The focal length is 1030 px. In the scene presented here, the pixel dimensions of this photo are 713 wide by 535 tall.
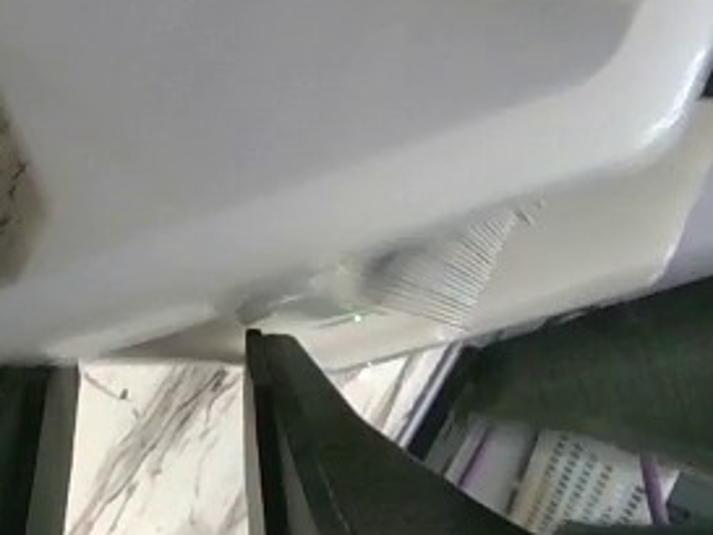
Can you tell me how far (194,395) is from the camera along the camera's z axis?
227 mm

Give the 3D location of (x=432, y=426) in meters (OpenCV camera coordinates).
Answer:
(0.035, 0.077, 0.512)

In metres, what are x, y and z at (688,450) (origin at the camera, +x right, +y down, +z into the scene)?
(0.033, 0.019, 0.111)

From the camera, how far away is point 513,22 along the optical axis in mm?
87

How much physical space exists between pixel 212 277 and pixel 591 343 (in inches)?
1.42

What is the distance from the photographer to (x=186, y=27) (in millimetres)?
100

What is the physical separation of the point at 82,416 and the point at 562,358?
107mm

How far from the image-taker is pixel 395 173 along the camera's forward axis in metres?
0.089

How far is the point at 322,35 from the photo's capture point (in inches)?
3.73

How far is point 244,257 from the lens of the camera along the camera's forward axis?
3.70 inches

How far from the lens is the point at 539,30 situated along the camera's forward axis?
8.6 cm

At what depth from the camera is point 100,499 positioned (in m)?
0.203

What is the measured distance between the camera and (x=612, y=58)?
8.3cm

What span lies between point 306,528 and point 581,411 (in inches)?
1.15

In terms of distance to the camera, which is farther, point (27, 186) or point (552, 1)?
point (27, 186)

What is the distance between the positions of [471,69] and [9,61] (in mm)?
52

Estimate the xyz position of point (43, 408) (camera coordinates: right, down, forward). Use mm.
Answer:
(-40, 18, 126)

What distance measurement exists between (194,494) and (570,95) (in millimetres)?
189

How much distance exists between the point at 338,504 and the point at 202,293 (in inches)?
0.94

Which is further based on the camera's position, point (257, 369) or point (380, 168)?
point (257, 369)
